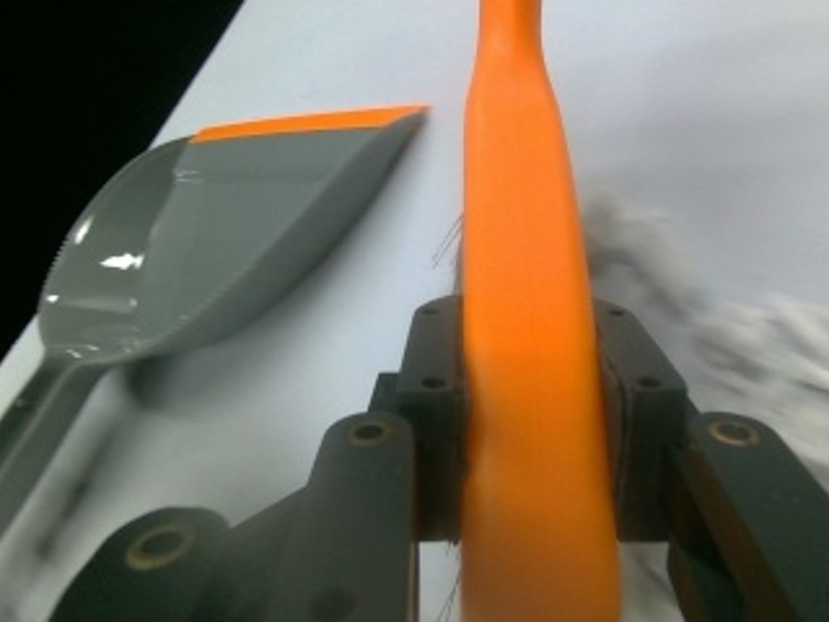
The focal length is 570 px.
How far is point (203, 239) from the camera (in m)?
0.28
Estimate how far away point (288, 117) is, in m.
0.28
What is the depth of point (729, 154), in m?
0.16
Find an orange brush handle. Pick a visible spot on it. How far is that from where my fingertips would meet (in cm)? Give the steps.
Where the fingertips would meet: pixel (515, 343), depth ≈ 11.2 cm
Orange brush handle: pixel (542, 576), depth ≈ 7.2 cm
Ahead = object depth - fingertip depth = 7.2 - 11.2 = -4.0 cm
Right of the fingertips ≈ 0.0 cm
Down from the fingertips ≈ 2.8 cm
Straight-line distance = sqrt(ahead^2 + right^2 + down^2) = sqrt((-4.0)^2 + 0.0^2 + 2.8^2) = 4.9 cm
